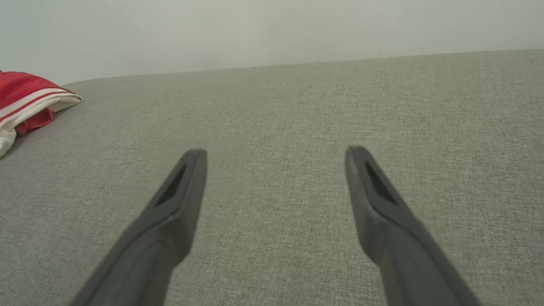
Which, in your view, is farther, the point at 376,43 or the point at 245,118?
the point at 376,43

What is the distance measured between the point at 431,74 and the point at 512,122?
10.2 cm

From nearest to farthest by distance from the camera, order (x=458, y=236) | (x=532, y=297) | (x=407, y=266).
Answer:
1. (x=407, y=266)
2. (x=532, y=297)
3. (x=458, y=236)

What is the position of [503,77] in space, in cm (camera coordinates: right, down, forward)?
(21.1, -6.9, 30.0)

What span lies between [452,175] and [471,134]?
0.05 m

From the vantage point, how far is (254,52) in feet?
1.96

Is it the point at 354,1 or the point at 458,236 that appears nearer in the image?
the point at 458,236

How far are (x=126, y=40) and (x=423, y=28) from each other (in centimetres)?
53.9

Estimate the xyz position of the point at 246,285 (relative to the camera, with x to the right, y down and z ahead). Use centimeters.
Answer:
(-1.4, 7.4, 20.5)

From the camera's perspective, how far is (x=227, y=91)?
0.39 m

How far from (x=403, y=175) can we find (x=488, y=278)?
7.8 cm

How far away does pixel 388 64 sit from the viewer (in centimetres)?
37.9

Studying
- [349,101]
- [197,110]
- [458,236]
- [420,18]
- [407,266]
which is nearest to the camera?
[407,266]

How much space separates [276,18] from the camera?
1.797 feet

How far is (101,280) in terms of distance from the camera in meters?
0.07

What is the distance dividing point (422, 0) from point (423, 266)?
49.8cm

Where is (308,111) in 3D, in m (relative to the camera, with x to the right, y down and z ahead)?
(0.034, -0.038, 0.317)

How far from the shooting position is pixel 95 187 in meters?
0.30

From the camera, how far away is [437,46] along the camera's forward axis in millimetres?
499

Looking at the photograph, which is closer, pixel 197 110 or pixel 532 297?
pixel 532 297

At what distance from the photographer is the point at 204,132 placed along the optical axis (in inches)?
12.89

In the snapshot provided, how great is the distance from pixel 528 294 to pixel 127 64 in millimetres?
725

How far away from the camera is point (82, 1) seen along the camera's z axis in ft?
2.11
